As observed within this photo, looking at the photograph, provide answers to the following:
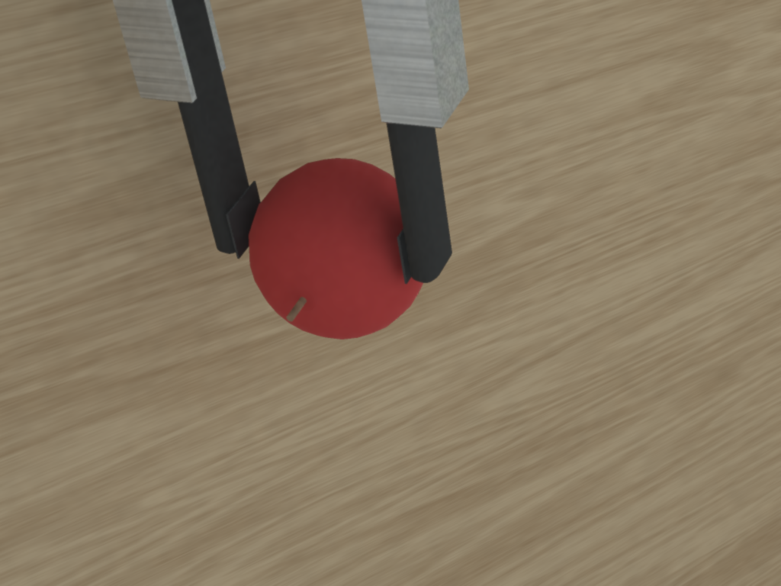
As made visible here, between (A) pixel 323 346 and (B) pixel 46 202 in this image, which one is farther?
(A) pixel 323 346

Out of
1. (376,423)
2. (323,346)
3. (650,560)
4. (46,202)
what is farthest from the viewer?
(650,560)

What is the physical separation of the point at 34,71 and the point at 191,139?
5.7 centimetres

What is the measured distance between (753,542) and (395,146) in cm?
57.8

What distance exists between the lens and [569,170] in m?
0.636

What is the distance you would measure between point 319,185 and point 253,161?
0.075 meters

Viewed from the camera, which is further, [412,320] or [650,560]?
[650,560]

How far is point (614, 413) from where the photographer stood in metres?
0.738

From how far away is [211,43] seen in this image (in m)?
0.441

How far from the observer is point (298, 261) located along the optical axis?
1.471ft

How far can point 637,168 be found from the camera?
0.667 m

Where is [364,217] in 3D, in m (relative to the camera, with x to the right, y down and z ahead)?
(-0.009, -0.025, 0.447)

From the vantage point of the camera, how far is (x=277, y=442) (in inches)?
23.13

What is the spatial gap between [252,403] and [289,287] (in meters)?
0.127

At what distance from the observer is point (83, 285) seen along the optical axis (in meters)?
0.494

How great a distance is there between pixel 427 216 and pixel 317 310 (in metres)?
0.053

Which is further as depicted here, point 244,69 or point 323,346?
point 323,346

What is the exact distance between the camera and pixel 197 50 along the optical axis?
435 mm

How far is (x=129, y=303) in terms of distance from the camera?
1.674 feet

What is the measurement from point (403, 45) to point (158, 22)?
8.3 centimetres

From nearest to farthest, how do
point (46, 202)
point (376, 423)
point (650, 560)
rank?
point (46, 202) < point (376, 423) < point (650, 560)

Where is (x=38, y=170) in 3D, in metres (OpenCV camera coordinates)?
(-0.121, -0.042, 0.465)

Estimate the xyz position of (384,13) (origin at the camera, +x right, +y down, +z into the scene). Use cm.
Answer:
(-0.2, -8.0, 38.7)
